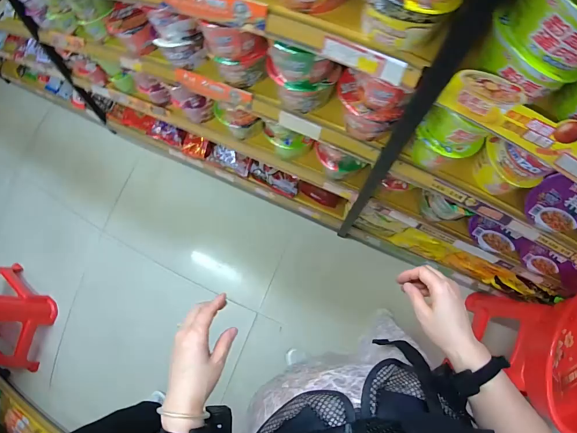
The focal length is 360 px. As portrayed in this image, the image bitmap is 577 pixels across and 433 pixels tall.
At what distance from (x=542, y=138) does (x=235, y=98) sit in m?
0.61

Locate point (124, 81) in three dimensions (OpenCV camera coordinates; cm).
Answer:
(-54.3, -42.0, 100.1)

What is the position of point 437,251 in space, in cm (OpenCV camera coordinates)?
(52.2, 12.6, 117.1)

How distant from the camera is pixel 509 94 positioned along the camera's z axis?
1.245 feet

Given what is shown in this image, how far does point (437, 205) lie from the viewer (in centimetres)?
79.8

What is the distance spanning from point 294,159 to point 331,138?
0.27 meters

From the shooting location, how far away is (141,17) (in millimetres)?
655

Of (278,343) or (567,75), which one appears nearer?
(567,75)

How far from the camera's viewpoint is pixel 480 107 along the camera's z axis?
43.5cm

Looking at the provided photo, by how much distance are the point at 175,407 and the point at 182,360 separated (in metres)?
0.06

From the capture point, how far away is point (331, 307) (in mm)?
1356

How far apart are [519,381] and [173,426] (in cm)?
101.7

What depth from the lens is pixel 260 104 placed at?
0.74 m

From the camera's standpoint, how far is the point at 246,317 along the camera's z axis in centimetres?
136.7

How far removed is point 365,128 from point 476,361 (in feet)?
1.48

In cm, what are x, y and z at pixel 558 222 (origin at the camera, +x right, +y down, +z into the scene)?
(60.0, 1.5, 63.0)

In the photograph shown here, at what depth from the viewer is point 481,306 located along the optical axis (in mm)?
1249

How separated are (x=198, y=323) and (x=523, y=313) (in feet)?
3.68

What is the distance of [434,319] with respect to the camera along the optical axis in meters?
0.40
